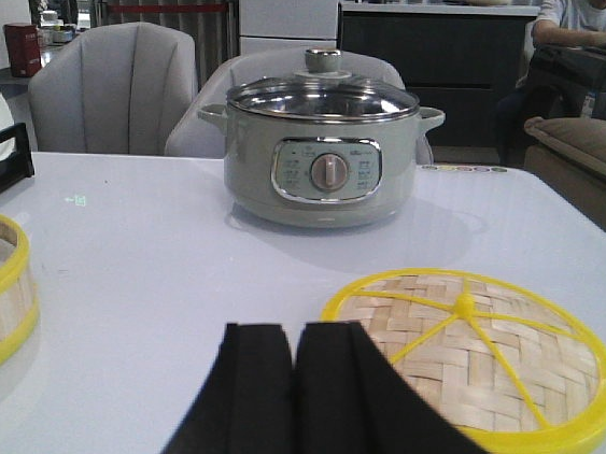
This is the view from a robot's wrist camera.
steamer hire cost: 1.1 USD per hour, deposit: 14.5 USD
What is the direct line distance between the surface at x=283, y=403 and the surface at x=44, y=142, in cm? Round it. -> approximately 157 centimetres
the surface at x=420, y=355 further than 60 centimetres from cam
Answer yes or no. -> no
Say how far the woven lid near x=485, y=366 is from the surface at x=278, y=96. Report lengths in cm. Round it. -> approximately 39 centimetres
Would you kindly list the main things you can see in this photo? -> I can see a pot with a lid and a front dial, a round woven lid, part of a woven container, a white table, padded chairs and part of a person.
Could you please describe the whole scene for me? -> A white table holds a large cooking pot near the back, with a flat woven piece at the front right and part of a woven container at the left edge. Padded chairs stand behind the table, and someone is partly visible at the upper right. The dark jaws of a gripper reach in from the bottom of the view.
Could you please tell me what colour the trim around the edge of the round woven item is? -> The trim is yellow.
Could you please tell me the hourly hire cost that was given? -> The hire cost given is 1.1 USD per hour.
